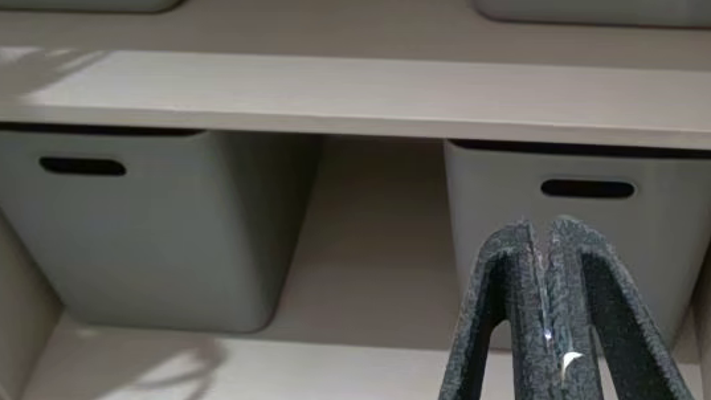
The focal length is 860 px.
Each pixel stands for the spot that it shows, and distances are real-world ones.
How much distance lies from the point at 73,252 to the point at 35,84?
28.5 cm

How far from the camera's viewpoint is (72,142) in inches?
30.59

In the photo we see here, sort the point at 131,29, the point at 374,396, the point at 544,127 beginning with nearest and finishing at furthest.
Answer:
1. the point at 544,127
2. the point at 131,29
3. the point at 374,396

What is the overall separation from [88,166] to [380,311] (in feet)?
1.150

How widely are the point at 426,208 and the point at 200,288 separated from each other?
1.018 feet

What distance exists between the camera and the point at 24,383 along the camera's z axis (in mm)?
939

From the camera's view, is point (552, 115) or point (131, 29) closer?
point (552, 115)

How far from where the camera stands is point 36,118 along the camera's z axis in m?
0.640

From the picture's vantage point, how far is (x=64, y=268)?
915 mm

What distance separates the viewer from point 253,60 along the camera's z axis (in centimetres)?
64.5

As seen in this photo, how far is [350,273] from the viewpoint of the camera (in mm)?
1020

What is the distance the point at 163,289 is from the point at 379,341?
234mm

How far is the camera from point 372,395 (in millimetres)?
902

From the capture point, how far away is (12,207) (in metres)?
0.851

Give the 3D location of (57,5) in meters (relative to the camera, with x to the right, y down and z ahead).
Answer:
(-0.222, -0.144, 0.699)

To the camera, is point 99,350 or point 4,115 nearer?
point 4,115

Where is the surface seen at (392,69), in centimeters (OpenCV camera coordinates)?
(2.8, -9.2, 62.4)

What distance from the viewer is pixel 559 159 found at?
0.710 metres

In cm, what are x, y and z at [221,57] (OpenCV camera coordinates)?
(-9.4, -10.1, 65.0)

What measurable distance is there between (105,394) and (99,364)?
0.125 ft

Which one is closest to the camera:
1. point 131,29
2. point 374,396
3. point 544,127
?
point 544,127

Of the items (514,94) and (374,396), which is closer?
(514,94)
